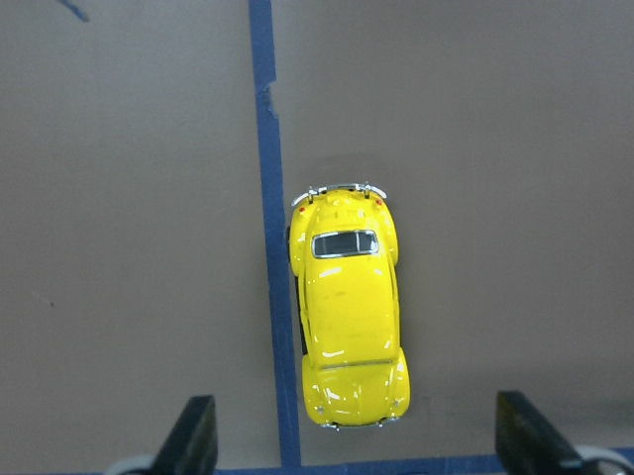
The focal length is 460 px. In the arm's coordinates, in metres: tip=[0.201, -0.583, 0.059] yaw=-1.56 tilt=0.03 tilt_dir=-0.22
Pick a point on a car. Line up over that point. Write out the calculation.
Car: pixel (342, 232)
Spot straight below the gripper: (347, 369)
Offset right in the picture: about 0.000 m
Offset up in the picture: about 0.057 m
Picture right, in the arm's axes = (cos(yaw), sin(yaw)) = (cos(-1.56), sin(-1.56)) = (0.011, -1.000)
Picture up, in the arm's axes = (-sin(yaw), cos(yaw)) = (1.000, 0.011)
Move = offset right * picture right + offset up * picture up = 0.000 * (0.011, -1.000) + 0.057 * (1.000, 0.011) = (0.057, 0.001) m
Target = tip + move = (0.201, -0.583) + (0.057, 0.001) = (0.258, -0.582) m
Length of the move = sqrt(0.057^2 + 0.001^2) = 0.057 m
Already lined up (within 0.02 m)? 0.057 >= 0.02, so no
